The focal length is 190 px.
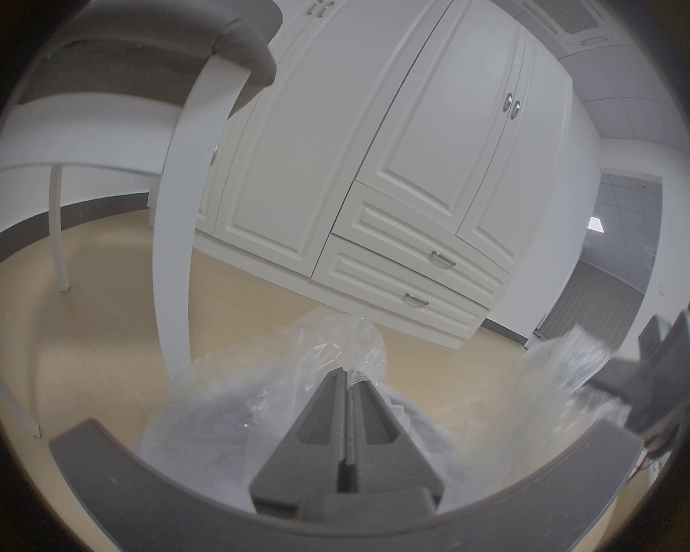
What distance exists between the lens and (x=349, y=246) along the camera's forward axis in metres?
0.611

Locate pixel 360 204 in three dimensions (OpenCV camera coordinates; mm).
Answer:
(49, -225, 557)

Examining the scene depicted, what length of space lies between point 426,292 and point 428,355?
0.258 metres

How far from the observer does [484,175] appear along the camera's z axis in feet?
1.673

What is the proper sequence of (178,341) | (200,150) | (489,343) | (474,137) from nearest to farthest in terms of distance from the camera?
(200,150) → (178,341) → (474,137) → (489,343)

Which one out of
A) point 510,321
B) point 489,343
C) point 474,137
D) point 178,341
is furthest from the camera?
point 510,321

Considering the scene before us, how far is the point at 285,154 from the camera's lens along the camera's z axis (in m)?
0.497

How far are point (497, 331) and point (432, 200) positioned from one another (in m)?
1.712

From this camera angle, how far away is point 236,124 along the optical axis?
17.59 inches

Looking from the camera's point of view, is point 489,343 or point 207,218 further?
point 489,343

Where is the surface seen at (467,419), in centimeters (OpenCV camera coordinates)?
(37.5, 43.7, 41.8)

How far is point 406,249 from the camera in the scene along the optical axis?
61.1cm

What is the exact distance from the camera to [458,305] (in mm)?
699

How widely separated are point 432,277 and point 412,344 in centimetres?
28.3

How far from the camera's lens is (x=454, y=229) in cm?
58.6

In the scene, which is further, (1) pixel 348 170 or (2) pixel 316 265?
(2) pixel 316 265

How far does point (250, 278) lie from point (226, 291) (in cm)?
13.0

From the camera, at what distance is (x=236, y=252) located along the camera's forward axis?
0.624 m

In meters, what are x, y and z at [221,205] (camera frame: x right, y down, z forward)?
(-0.426, -0.249, 0.550)

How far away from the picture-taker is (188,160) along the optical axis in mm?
71

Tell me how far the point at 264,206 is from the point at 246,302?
12.22 inches

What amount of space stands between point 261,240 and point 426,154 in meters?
0.613

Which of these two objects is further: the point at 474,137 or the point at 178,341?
the point at 474,137
